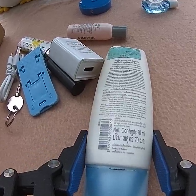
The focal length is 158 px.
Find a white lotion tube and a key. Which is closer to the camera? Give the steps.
White lotion tube: at (122, 109), depth ≈ 10.4 cm
Key: at (15, 103), depth ≈ 14.8 cm
Comparison: 10.4 < 14.8
Answer: white lotion tube
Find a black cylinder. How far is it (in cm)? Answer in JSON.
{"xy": [67, 79], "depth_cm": 14.0}
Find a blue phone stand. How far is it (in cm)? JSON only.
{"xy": [37, 82], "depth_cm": 14.9}
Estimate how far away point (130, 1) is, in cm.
21.9
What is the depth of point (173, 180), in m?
0.07
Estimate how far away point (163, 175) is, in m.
0.07
